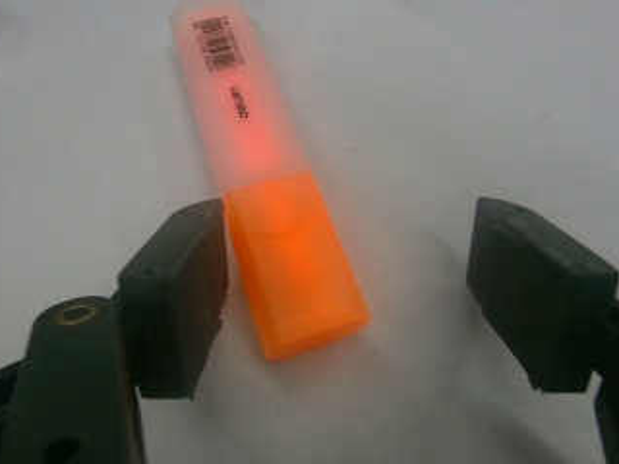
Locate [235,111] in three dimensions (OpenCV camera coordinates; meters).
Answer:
(-0.020, -0.032, 0.113)

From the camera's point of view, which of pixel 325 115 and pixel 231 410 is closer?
pixel 231 410

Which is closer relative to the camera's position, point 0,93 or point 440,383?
point 440,383

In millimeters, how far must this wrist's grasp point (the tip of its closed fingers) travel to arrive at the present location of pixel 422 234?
20

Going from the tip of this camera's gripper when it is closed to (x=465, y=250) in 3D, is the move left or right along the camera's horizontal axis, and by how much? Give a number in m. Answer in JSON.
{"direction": "right", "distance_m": 0.030}

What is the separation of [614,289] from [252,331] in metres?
0.074

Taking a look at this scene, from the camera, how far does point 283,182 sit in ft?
0.339

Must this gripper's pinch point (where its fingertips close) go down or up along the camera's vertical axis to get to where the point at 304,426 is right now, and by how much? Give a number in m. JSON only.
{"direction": "down", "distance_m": 0.036}

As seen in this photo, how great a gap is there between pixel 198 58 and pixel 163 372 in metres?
0.092

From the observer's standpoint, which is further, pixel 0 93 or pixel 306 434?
pixel 0 93

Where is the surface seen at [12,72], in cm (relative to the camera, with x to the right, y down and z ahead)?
(-10.0, -5.4, 14.3)

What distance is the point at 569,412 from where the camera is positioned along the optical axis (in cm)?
9.2

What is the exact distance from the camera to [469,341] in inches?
3.93

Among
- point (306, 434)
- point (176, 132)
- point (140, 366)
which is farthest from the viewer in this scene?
point (176, 132)

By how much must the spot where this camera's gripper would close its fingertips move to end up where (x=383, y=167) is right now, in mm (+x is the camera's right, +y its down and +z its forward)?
(11, -25, 10)

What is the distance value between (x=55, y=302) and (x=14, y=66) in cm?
9.1

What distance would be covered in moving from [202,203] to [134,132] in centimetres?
4.6

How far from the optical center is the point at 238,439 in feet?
0.300

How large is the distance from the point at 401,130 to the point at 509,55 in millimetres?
52

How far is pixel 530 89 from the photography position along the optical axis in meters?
0.135

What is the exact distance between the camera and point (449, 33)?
0.148 meters

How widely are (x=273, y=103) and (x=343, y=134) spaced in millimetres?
24

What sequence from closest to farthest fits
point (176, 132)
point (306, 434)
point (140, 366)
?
point (140, 366)
point (306, 434)
point (176, 132)

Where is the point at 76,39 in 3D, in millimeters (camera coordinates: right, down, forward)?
(-82, -68, 149)

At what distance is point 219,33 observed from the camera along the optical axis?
12.7 cm

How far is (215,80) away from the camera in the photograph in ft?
0.389

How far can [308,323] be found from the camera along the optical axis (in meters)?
0.088
